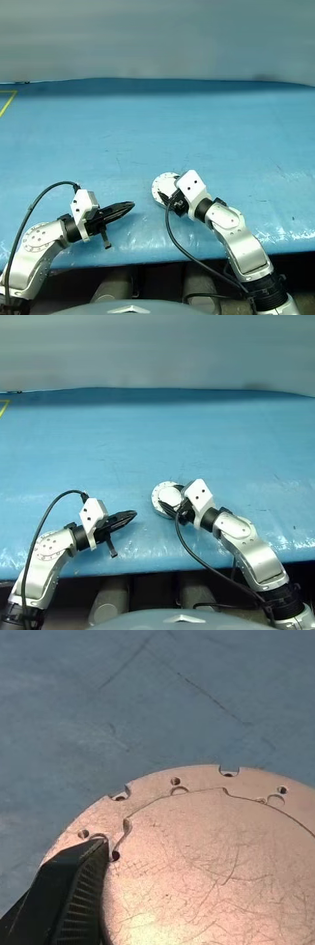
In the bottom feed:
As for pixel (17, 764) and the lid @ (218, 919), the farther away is pixel (17, 764).
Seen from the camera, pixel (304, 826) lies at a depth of one hundred ten millimetres.
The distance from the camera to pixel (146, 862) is ninety-eight millimetres.
